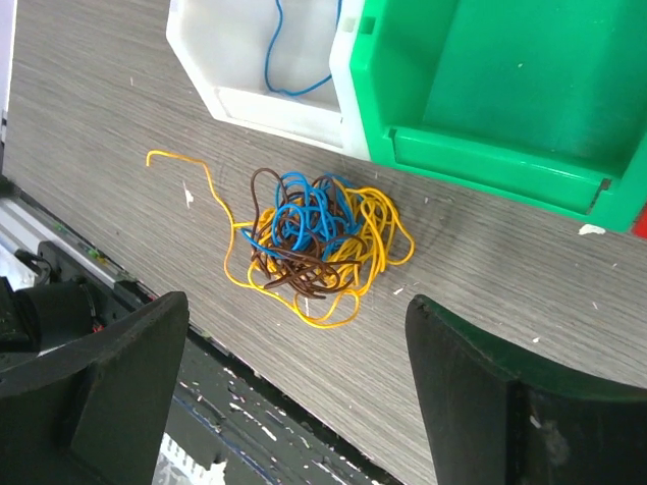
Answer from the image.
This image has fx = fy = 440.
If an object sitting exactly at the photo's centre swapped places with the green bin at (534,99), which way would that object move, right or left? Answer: right
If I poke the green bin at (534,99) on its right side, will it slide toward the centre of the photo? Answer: yes
